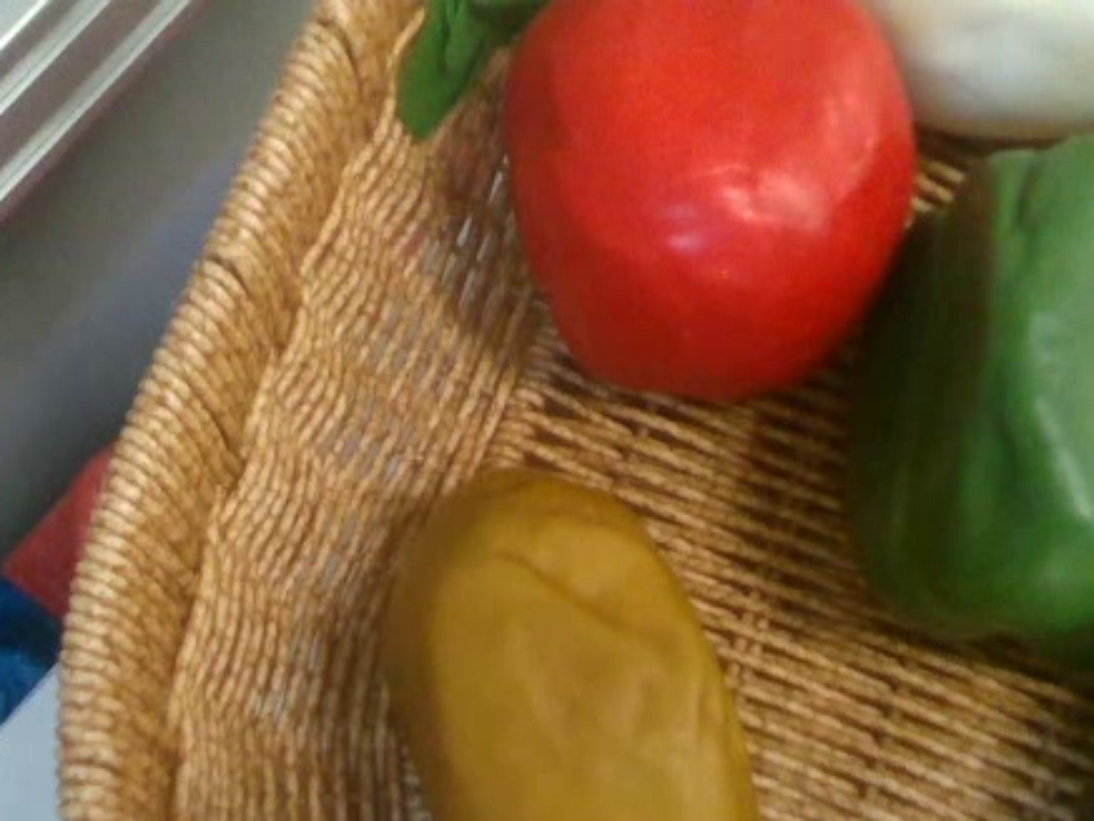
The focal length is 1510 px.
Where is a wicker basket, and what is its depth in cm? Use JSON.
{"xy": [254, 578], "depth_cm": 26.3}
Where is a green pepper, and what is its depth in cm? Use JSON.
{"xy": [1070, 402], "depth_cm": 22.8}
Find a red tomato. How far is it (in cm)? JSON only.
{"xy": [711, 184], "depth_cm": 24.4}
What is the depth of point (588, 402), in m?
0.300
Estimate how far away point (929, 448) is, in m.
0.247
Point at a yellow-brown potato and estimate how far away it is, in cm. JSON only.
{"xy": [570, 739], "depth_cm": 22.6}
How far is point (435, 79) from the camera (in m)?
0.286
